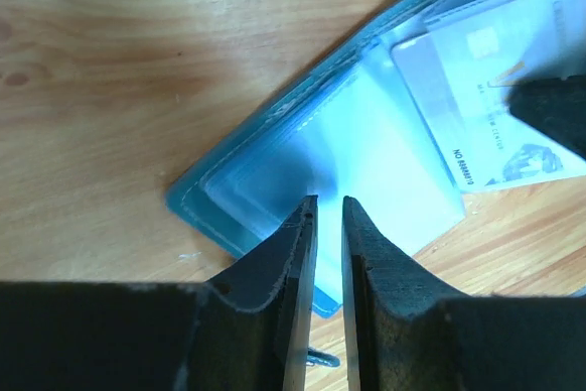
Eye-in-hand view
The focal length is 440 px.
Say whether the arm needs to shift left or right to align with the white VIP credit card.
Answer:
right
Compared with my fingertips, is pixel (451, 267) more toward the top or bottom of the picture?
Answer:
bottom
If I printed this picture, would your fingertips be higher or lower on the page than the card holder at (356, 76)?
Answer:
lower
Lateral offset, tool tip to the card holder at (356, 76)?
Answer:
right: 0.9 cm
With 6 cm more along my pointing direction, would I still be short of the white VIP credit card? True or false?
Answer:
false
